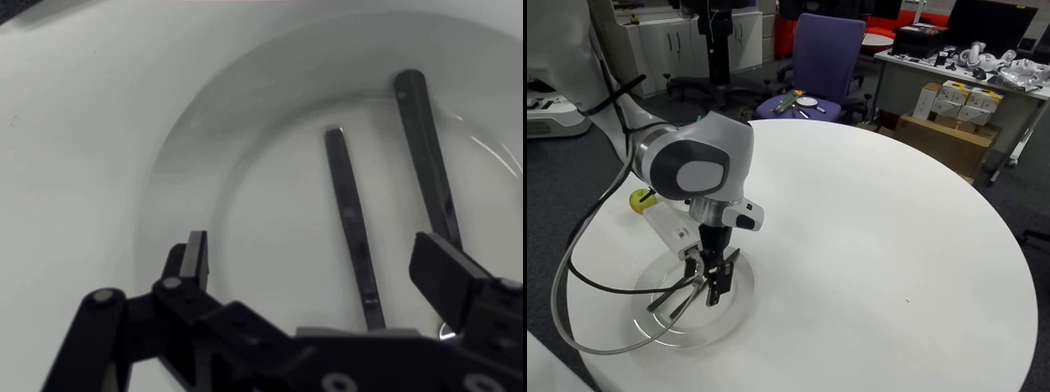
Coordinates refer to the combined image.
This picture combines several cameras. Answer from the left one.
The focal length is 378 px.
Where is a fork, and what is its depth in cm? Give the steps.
Position in the image: (420, 141)
Opposite edges: (413, 165), (442, 158)
Size in pixels = √((442 - 413)² + (165 - 158)²) = 30 px
Actual size ≈ 1.5 cm
Depth = focal length · actual size / size in pixels = 378 · 1.5 / 30 = 18.9 cm
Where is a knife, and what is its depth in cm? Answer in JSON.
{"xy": [352, 212], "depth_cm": 20.9}
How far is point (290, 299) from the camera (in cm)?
21.3
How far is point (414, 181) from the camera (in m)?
0.21
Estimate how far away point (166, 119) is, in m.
0.23
